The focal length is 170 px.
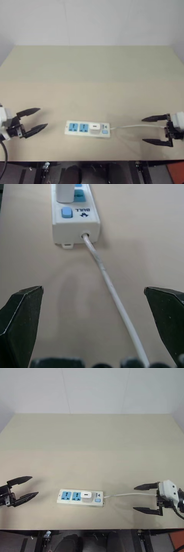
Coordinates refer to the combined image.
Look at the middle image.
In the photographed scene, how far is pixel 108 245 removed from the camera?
24.2 cm

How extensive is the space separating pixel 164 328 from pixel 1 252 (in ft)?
0.674

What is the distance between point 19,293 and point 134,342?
0.115 metres

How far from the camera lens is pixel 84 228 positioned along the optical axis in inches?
8.26

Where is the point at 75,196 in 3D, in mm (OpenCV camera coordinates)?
(-23, -112, 233)

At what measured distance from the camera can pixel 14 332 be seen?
0.196 ft

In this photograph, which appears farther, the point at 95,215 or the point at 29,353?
the point at 95,215

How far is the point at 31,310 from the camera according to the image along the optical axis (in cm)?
7.8

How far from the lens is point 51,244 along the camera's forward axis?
22.8 cm

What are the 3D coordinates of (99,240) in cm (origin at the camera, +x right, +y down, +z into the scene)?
(1.0, -5.2, 24.7)

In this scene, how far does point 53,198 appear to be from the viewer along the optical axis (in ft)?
0.742

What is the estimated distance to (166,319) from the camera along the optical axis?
0.083 meters

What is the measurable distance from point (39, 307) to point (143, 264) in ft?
0.548

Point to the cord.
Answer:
[112,287]

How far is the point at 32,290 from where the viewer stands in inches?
3.21

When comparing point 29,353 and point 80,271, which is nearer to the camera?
point 29,353

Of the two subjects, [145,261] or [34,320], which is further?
[145,261]

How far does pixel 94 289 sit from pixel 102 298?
0.047 feet
